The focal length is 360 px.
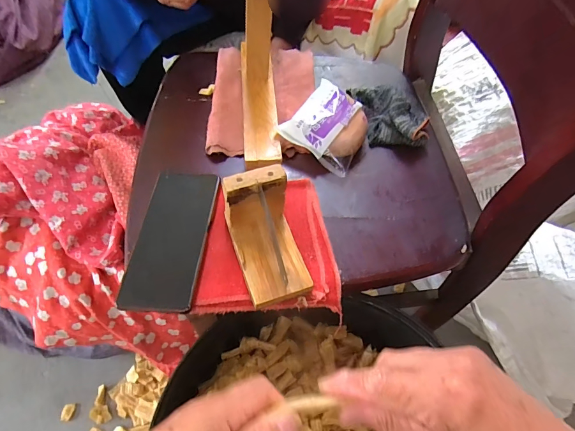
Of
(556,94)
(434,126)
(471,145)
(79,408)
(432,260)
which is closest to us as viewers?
(556,94)

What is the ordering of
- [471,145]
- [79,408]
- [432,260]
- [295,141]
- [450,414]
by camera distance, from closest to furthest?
[450,414], [432,260], [295,141], [471,145], [79,408]

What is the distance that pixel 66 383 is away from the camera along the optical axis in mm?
717

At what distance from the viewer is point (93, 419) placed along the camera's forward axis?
0.675m

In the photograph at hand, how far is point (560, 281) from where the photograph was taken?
50.2 cm

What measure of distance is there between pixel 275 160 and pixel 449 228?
0.717ft

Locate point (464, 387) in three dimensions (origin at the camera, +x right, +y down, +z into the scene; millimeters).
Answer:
(99, 97, 204)

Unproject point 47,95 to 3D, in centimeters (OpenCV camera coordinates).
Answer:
(-80.3, -40.2, 121.3)

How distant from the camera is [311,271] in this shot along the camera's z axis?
1.243ft

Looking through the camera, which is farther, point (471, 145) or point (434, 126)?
point (471, 145)

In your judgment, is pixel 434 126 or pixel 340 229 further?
pixel 434 126

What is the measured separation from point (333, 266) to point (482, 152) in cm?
39.4

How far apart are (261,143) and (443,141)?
26.1 cm

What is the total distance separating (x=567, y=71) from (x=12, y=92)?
1544mm

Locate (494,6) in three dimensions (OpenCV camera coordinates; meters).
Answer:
(0.232, -0.234, 0.407)

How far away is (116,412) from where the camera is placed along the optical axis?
68.7 centimetres

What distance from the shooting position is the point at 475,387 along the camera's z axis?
0.205 m

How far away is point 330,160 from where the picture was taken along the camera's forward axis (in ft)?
1.477

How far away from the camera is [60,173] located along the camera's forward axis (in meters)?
0.636

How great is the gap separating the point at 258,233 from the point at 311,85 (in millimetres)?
277

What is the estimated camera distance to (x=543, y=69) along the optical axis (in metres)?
0.344

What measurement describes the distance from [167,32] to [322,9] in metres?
0.310

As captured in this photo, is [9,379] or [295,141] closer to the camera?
[295,141]
